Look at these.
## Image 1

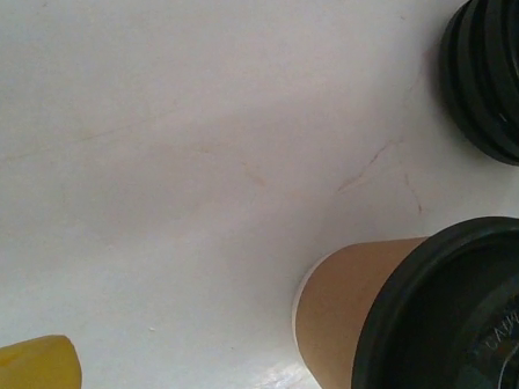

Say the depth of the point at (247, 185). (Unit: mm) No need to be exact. 193 millimetres.
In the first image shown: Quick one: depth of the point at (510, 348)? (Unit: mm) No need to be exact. 100 millimetres.
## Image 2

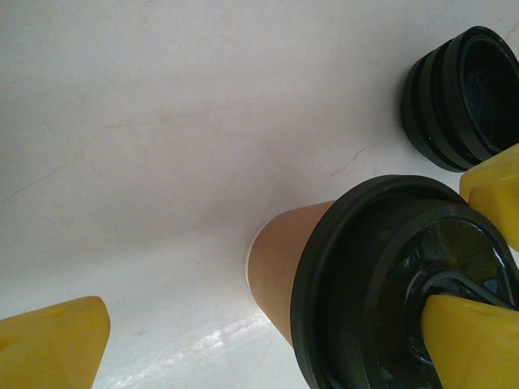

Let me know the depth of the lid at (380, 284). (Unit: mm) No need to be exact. 85 millimetres.
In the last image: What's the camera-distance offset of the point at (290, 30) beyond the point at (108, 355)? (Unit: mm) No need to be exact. 45 millimetres.
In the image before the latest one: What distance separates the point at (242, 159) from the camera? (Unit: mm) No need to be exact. 193 millimetres.
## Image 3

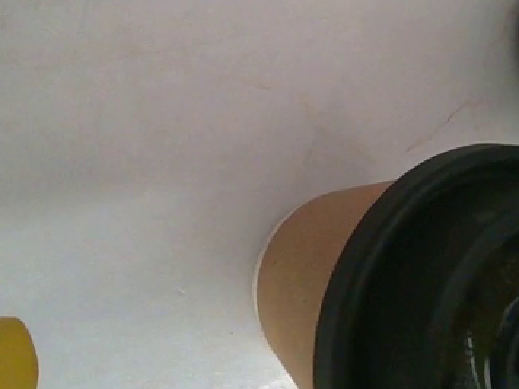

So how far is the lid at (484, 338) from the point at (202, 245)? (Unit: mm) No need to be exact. 108 millimetres.
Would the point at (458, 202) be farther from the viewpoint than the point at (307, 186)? No.
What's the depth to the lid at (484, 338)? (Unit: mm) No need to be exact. 104 millimetres.
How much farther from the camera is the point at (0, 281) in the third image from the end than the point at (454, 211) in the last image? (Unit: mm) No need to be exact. 57 millimetres.
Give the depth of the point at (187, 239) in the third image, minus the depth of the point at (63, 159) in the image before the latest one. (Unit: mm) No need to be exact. 43 millimetres.
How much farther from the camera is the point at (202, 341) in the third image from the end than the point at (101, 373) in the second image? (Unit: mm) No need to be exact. 35 millimetres.
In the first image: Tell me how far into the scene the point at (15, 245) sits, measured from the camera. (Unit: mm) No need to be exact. 170 millimetres.
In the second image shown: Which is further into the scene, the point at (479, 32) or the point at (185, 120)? The point at (479, 32).
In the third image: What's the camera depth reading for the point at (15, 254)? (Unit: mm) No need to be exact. 176 millimetres.
